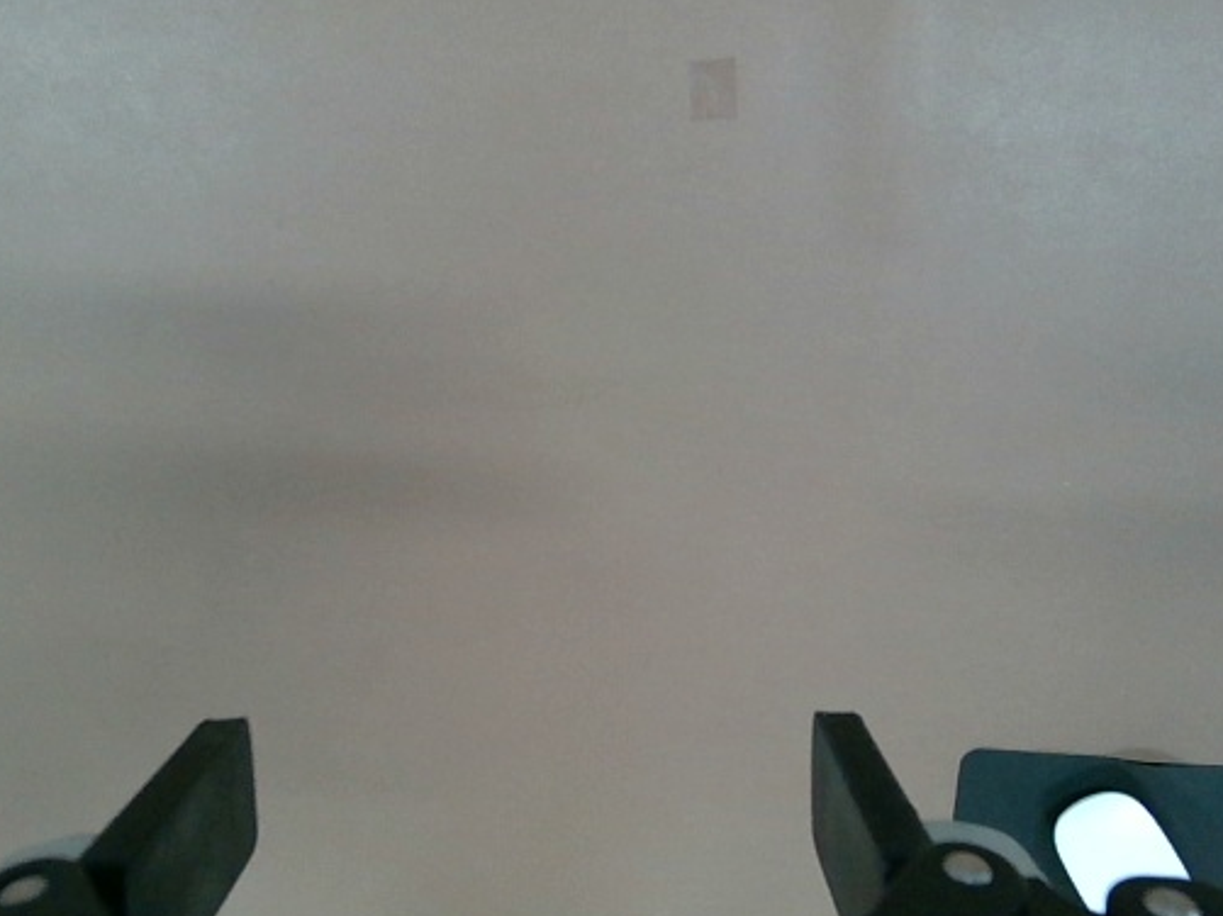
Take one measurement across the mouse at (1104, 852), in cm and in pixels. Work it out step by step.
Real size ≈ 5.7 cm
Edges: (1067, 871), (1159, 826)
Size in pixels = sqrt((1159 - 1067)^2 + (871 - 826)^2) = 102 px
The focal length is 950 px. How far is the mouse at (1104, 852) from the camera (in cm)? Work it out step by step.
Depth = focal length * real size / size in pixels = 950 * 5.7 / 102 = 53.1 cm
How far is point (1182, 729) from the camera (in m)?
0.528
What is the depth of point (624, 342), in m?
0.502
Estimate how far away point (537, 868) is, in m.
0.565
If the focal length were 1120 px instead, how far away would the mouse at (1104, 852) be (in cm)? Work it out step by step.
Depth = focal length * real size / size in pixels = 1120 * 5.7 / 102 = 62.6 cm
